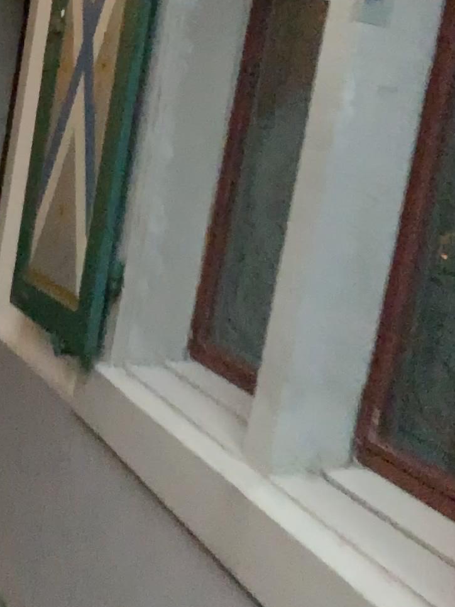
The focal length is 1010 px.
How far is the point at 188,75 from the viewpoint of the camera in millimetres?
2470

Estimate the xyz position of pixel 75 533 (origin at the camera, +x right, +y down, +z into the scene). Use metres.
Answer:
(-0.39, 0.59, 2.60)

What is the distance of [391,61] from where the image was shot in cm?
174

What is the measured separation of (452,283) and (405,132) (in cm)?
28

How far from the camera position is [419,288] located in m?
1.87

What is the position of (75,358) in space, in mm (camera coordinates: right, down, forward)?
(-407, 148, 2686)

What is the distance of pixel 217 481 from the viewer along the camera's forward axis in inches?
74.9

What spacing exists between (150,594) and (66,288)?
39.2 inches

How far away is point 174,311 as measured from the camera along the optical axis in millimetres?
2562

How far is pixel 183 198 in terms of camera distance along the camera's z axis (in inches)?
98.8

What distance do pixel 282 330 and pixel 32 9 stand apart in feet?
7.12

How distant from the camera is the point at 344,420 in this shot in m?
1.86

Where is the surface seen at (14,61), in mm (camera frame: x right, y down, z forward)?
(-885, -1004, 4091)

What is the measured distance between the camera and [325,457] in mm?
1878

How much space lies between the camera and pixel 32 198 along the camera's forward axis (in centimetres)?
309
